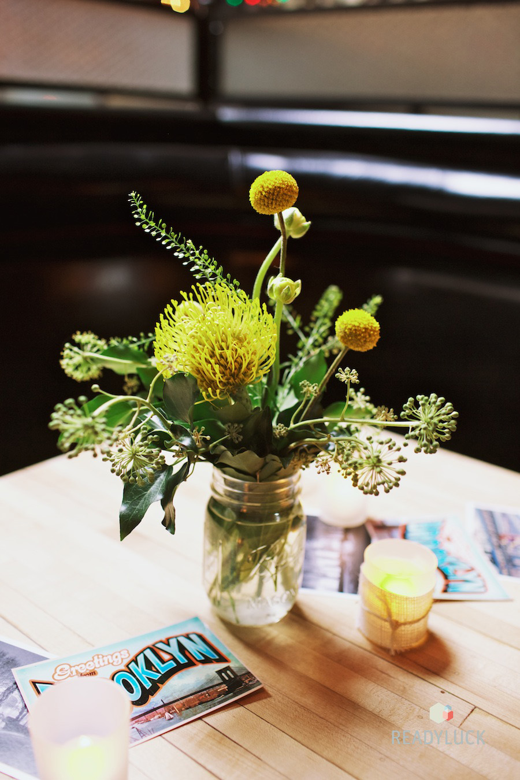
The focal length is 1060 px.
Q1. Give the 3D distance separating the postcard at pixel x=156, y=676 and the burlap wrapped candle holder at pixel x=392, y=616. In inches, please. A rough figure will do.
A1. 7 inches.

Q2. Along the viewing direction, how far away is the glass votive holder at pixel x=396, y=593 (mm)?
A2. 819 millimetres.

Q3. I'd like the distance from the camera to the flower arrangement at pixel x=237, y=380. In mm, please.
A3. 736 millimetres.

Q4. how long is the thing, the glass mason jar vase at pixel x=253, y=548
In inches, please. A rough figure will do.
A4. 4 inches.

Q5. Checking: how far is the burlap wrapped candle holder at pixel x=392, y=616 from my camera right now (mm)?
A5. 813 millimetres.

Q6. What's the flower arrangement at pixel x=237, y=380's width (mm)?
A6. 279 millimetres.

